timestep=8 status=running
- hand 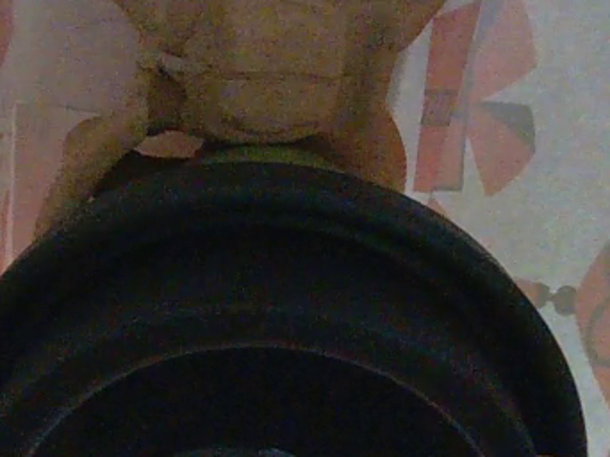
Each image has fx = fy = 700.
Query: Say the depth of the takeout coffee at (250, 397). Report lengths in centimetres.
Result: 7.7
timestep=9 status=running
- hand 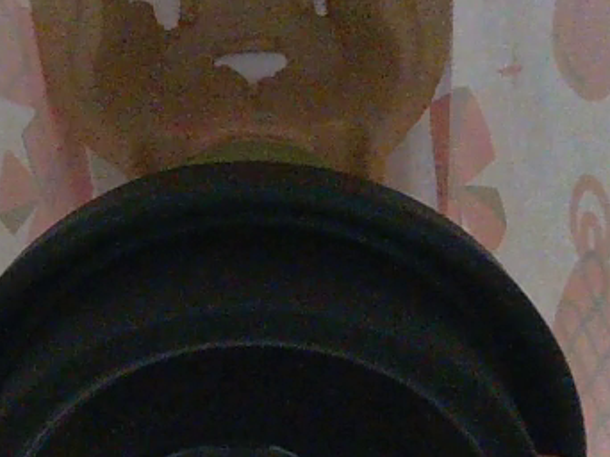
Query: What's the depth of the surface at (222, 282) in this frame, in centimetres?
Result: 7.1
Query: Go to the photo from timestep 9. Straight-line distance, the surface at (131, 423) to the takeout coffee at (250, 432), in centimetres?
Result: 1.3
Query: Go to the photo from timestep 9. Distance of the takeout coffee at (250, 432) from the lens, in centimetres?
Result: 7.5
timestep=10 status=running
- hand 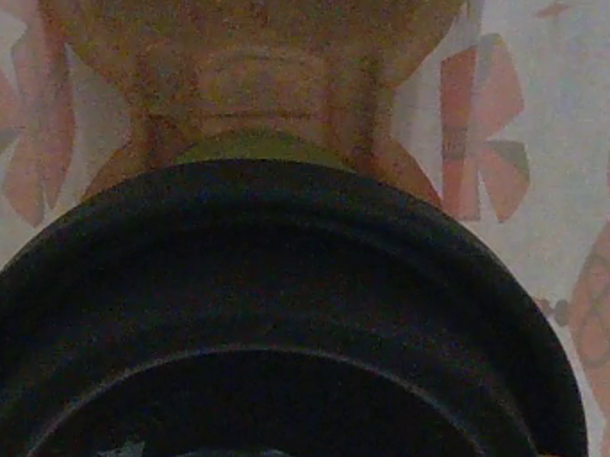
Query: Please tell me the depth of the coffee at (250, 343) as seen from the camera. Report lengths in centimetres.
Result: 6.7
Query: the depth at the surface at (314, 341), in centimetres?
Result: 6.8
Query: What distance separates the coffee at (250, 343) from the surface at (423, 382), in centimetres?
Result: 1.8
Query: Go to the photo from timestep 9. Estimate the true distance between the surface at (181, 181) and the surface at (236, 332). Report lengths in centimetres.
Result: 2.1
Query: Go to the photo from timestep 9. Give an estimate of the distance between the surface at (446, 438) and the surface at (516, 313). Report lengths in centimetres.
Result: 1.9
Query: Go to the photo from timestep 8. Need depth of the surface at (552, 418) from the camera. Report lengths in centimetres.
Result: 9.3
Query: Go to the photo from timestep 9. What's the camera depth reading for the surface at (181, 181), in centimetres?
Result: 8.0
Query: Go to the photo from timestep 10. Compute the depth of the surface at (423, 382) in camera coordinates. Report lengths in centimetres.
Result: 7.1
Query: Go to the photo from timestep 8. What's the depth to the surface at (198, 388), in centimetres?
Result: 7.6
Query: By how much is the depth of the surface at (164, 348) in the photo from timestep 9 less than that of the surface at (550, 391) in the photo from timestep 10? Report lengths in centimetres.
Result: 2.4
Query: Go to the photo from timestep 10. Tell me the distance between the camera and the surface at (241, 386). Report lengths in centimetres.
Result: 7.4
